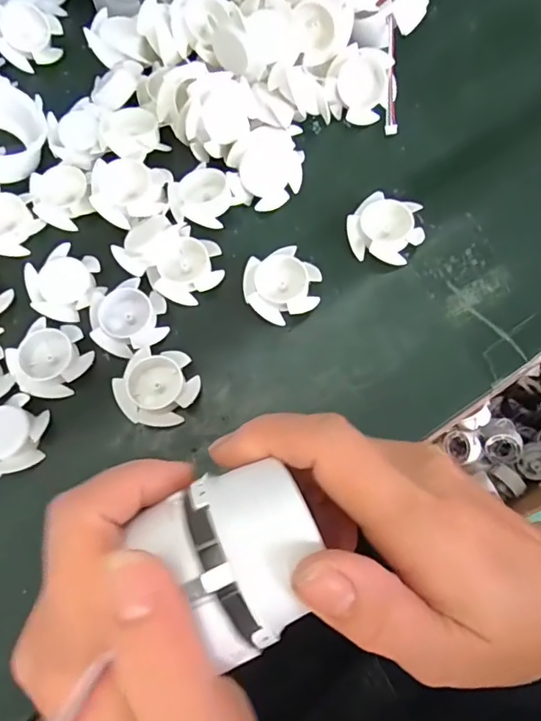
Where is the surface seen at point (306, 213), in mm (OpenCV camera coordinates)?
(21, -85, 301)

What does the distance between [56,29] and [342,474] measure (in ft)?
1.10

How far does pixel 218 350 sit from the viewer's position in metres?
0.28

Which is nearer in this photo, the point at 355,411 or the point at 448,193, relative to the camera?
the point at 355,411

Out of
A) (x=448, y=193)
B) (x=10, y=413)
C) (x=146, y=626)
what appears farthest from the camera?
(x=448, y=193)

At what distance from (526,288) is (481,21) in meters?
0.19

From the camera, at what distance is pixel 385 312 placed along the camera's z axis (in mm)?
282

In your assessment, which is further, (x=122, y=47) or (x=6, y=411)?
(x=122, y=47)

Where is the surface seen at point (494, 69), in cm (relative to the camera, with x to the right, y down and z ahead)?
(14.0, -18.2, 32.5)

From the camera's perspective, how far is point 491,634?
149mm

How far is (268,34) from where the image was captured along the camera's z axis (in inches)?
11.25

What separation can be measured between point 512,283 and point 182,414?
19.2 centimetres

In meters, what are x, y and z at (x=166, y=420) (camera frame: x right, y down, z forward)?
(-0.052, 0.030, 0.262)

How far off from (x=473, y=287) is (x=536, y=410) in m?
0.63

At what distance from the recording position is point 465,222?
0.956 ft

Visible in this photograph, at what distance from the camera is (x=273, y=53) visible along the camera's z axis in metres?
0.29

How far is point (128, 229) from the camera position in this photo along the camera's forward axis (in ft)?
0.95

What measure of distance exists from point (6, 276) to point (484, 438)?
0.75m

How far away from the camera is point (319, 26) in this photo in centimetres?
30.2

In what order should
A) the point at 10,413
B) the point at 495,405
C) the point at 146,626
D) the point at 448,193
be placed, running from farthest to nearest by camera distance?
the point at 495,405
the point at 448,193
the point at 10,413
the point at 146,626

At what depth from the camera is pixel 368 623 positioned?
0.14 metres

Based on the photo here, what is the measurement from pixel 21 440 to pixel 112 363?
0.192 ft

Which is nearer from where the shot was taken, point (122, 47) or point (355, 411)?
point (355, 411)
